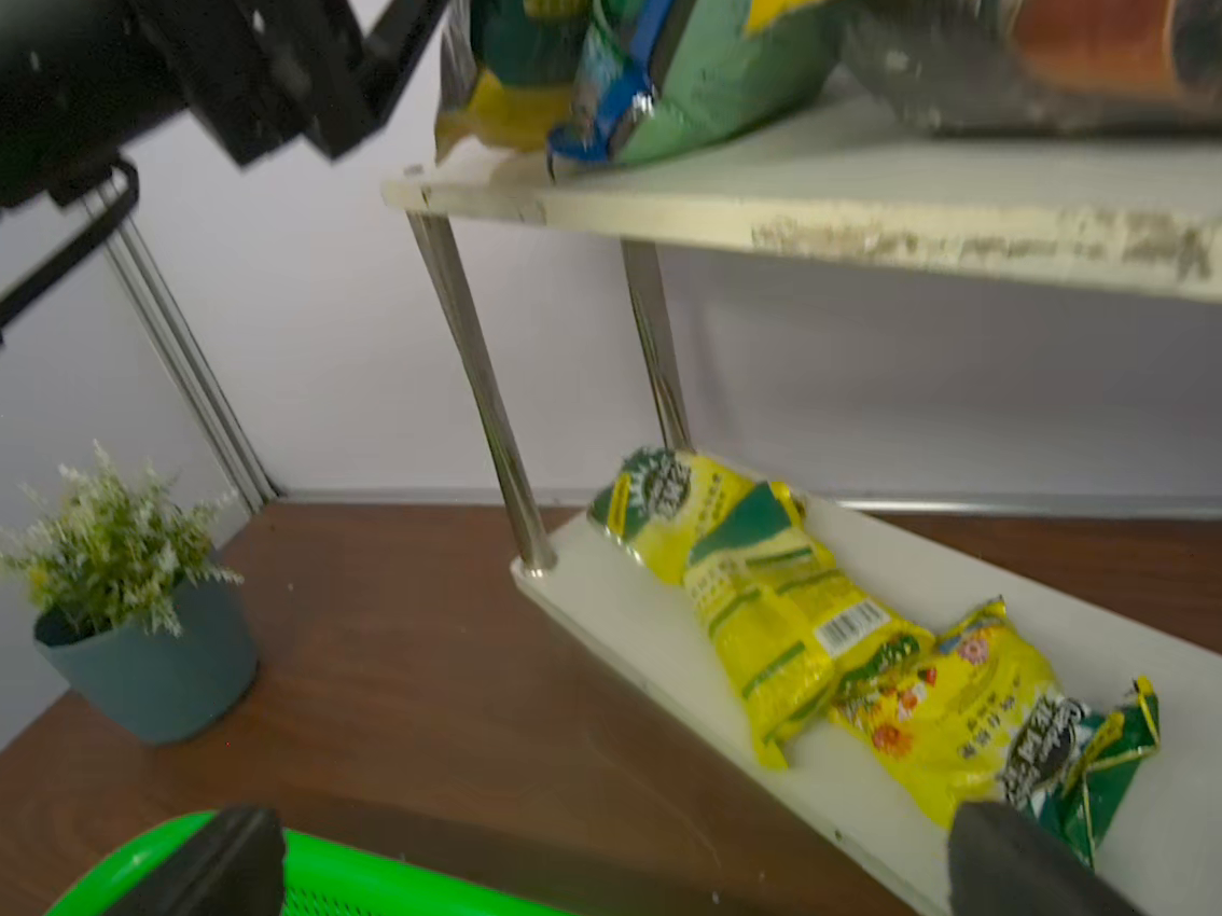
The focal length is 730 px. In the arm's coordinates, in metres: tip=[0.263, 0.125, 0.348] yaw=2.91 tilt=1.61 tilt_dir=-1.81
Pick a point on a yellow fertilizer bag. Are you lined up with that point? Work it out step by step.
Yellow fertilizer bag: pixel (792, 625)
Where the gripper would land if lowered vertically: below the picture
Gap right in the picture: about 0.071 m
Gap up in the picture: about 0.263 m
Picture right, in the arm's axes = (cos(yaw), sin(yaw)) = (cos(2.91), sin(2.91)) = (-0.973, 0.230)
Picture up, in the arm's axes = (-sin(yaw), cos(yaw)) = (-0.230, -0.973)
Move = gap right * picture right + gap up * picture up = 0.071 * (-0.973, 0.230) + 0.263 * (-0.230, -0.973) = (-0.130, -0.240) m
New position = tip + move = (0.263, 0.125) + (-0.130, -0.240) = (0.133, -0.115) m
Length of the move = sqrt((-0.130)^2 + (-0.240)^2) = 0.273 m
Lined up (within 0.02 m)? 0.273 >= 0.02, so no
